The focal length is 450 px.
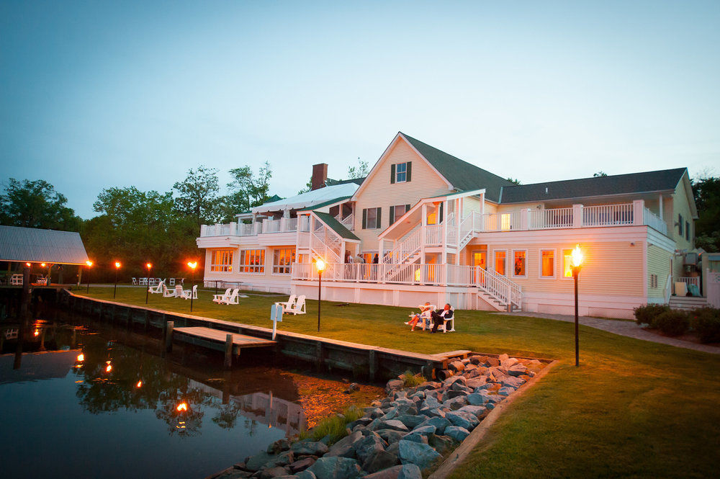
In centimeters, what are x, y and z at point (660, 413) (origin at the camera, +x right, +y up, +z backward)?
(414, -240, -621)

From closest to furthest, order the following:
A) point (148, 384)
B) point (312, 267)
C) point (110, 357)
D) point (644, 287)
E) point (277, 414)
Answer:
point (277, 414), point (148, 384), point (110, 357), point (644, 287), point (312, 267)

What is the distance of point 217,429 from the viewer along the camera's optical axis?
9195 mm

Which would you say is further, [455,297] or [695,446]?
[455,297]

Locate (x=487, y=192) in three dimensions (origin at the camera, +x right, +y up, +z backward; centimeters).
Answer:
(796, 291, -2808)

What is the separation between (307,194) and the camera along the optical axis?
125 ft

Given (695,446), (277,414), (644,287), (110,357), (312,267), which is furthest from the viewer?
(312,267)

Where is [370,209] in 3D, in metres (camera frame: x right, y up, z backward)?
(0.69, 1.94, -29.66)

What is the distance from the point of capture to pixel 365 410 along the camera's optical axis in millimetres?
8703

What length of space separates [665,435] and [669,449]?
0.44m

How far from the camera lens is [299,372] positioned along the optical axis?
13328 millimetres

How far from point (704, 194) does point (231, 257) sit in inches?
1721

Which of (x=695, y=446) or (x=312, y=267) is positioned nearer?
(x=695, y=446)

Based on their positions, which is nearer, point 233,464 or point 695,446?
point 695,446

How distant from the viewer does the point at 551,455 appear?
5.10 m

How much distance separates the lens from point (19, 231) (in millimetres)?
35969

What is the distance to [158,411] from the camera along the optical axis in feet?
34.0

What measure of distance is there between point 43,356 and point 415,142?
2161 centimetres

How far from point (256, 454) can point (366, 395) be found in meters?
3.50

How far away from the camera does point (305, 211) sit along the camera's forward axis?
29859 mm

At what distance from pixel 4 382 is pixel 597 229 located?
22839mm

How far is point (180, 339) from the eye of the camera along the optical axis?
16.3 metres

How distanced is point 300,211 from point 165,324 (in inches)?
516
